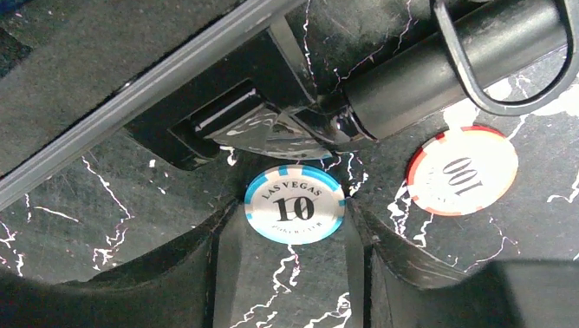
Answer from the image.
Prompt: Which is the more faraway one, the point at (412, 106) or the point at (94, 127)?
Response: Comparing the point at (94, 127) and the point at (412, 106), the more distant object is the point at (412, 106).

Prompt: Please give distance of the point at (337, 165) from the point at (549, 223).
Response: The distance separating the point at (337, 165) and the point at (549, 223) is roughly 9.5 cm.

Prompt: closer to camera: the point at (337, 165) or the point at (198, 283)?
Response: Of the point at (337, 165) and the point at (198, 283), nearest the camera position is the point at (198, 283).

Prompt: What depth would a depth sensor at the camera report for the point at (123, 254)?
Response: From the viewpoint of this photo, the point at (123, 254) is 17.4 cm away.

